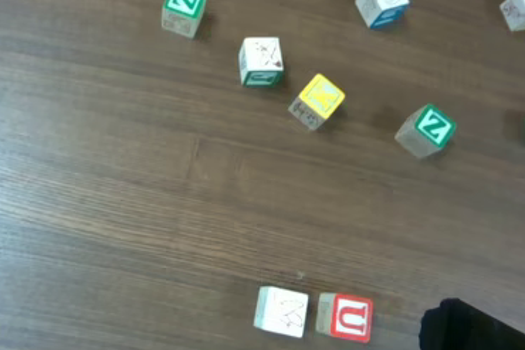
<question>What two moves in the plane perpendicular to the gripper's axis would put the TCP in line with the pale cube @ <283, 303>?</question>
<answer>2.0 inches to the right; 6.4 inches down</answer>
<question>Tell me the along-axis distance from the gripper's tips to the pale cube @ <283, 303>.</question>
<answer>7.1 inches</answer>
